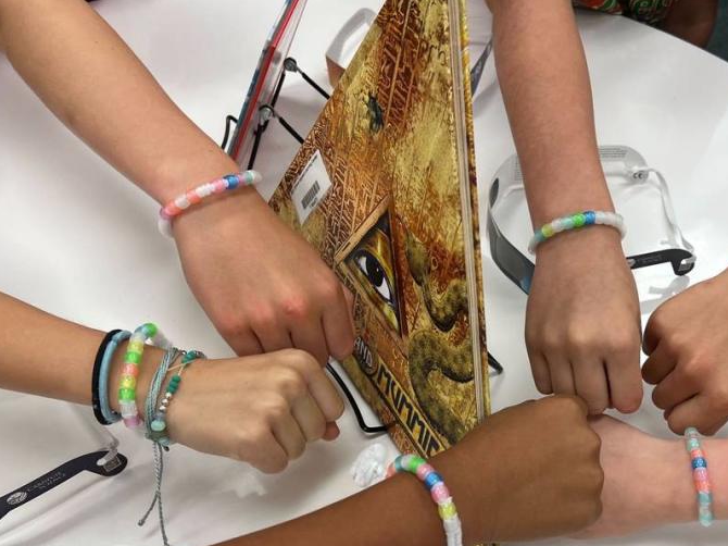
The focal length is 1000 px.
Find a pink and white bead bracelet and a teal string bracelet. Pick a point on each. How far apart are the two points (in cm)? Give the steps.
Pink and white bead bracelet: at (202, 196), depth: about 58.5 cm
Teal string bracelet: at (170, 396), depth: about 54.6 cm
Difference across the image: about 11.5 cm
Depth difference = 58.5 - 54.6 = 3.9 cm
Total distance = sqrt(difference across the image^2 + depth difference^2) = sqrt(11.5^2 + 3.9^2) = 12.1 cm
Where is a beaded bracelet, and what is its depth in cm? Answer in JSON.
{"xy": [438, 498], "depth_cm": 47.6}
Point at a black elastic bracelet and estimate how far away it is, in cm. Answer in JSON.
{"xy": [97, 376], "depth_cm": 54.4}
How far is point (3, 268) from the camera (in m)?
0.644
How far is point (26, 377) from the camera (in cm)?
55.8
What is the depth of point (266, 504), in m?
0.570
